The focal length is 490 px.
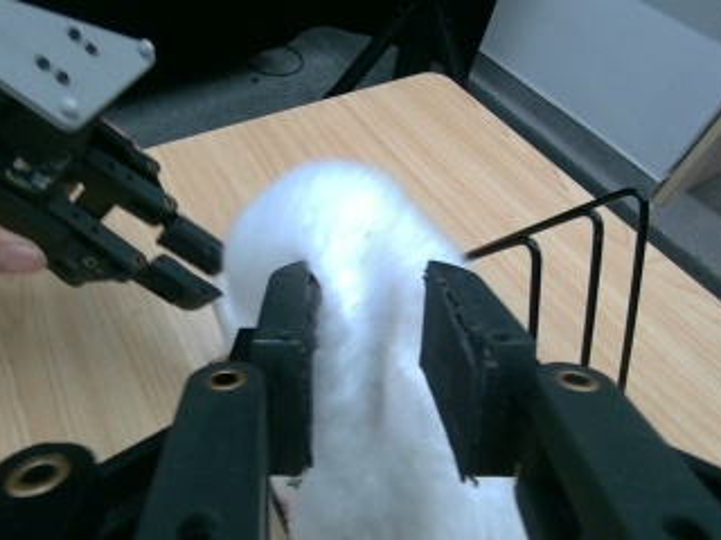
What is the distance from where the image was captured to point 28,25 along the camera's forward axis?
15.5cm

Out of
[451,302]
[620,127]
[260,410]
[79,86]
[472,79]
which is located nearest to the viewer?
[260,410]

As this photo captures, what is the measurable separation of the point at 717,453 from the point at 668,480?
347 mm

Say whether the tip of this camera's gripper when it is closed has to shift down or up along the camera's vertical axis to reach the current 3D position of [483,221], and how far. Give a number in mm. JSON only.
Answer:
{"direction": "up", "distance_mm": 48}

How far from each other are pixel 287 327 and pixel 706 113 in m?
1.452

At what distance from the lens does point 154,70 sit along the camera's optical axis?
4.695 feet

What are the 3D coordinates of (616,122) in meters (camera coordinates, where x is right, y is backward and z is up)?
(0.700, -1.390, 0.407)

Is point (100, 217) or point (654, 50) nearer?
point (100, 217)

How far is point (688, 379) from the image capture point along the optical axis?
35.6 centimetres

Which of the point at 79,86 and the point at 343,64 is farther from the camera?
the point at 343,64

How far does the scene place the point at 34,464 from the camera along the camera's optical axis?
0.054 meters

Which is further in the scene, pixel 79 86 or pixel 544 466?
pixel 79 86

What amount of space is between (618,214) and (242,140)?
1.229 metres

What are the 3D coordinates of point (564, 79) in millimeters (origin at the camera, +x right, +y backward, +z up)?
(591, -1463, 556)

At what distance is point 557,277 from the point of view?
1.308ft

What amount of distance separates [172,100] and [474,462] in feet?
5.326

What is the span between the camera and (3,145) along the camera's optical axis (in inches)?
7.11

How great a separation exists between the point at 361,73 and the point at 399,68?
0.497 feet

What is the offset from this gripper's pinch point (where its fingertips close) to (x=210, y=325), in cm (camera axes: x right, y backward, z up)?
(-10.5, -21.8, -3.2)

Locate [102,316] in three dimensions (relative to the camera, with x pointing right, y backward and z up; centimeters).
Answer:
(-17.7, -32.3, -3.2)

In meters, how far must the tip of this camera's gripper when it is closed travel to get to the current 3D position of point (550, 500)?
0.057

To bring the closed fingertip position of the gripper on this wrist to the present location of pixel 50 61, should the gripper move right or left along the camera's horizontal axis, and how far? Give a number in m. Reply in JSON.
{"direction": "left", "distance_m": 0.106}

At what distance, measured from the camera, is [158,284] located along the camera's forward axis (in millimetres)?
235

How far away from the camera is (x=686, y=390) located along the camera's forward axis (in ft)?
1.148

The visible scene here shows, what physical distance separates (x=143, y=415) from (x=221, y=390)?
0.259 m

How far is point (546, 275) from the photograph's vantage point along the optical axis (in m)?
0.398

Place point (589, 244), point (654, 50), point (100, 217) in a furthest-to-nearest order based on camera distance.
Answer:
point (654, 50) > point (589, 244) > point (100, 217)
